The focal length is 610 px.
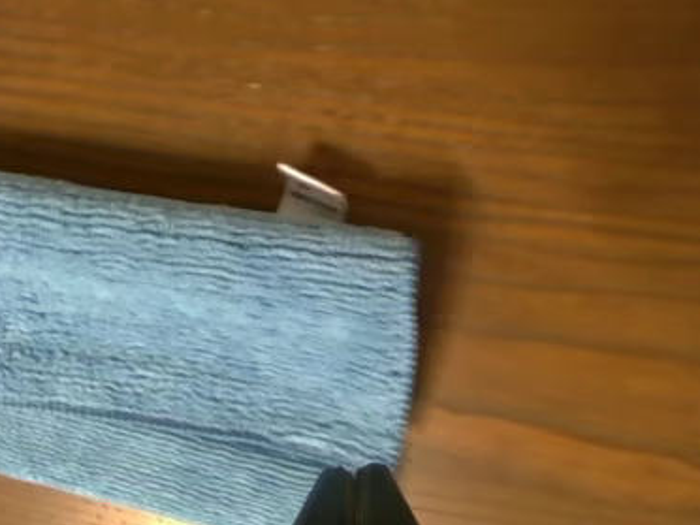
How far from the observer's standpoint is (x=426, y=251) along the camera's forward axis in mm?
194

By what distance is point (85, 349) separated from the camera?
0.20 metres

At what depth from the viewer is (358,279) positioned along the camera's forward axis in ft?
0.56

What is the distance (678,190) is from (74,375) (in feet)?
0.66

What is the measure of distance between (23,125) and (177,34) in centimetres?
6.6

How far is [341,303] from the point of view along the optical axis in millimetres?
173

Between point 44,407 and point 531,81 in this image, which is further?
point 44,407

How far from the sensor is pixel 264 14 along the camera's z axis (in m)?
0.20

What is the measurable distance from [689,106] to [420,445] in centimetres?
13.0

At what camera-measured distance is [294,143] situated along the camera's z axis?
0.20m

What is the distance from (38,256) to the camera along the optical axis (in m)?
0.19

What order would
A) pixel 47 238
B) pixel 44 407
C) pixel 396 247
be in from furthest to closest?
pixel 44 407
pixel 47 238
pixel 396 247

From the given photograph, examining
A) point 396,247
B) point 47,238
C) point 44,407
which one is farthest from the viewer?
point 44,407

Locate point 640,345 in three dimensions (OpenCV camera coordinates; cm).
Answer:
(8.8, 2.5, 18.4)

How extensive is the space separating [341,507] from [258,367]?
0.398 ft

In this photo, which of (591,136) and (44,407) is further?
(44,407)

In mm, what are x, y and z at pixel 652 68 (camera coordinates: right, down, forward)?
(87, -56, 179)

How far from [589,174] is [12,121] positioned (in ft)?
0.65

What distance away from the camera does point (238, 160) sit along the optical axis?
20.4 cm

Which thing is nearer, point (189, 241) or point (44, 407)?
point (189, 241)

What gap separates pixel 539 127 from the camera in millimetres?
185

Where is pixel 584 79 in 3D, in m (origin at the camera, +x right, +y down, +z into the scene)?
(0.069, -0.054, 0.182)

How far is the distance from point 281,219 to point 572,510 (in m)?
0.13
